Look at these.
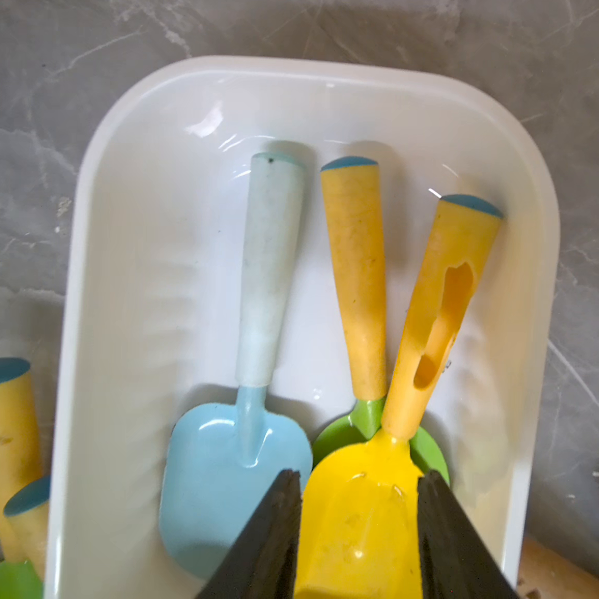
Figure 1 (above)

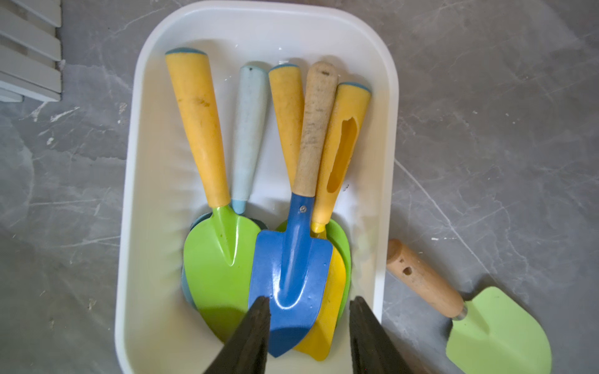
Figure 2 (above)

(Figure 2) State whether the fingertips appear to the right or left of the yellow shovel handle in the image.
Right
